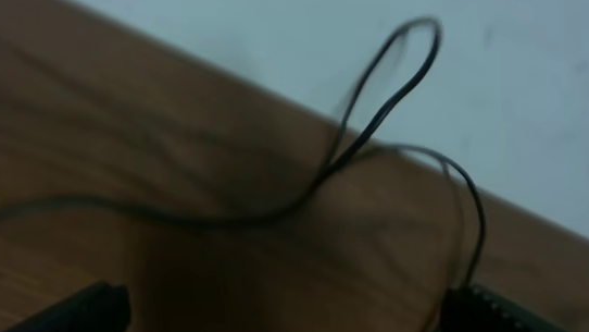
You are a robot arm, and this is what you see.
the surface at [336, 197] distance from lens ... 12.1 inches.
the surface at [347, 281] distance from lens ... 10.5 inches.
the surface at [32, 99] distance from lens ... 10.4 inches.
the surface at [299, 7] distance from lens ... 11.0 inches.
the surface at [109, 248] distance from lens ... 8.8 inches.
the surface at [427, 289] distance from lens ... 11.2 inches.
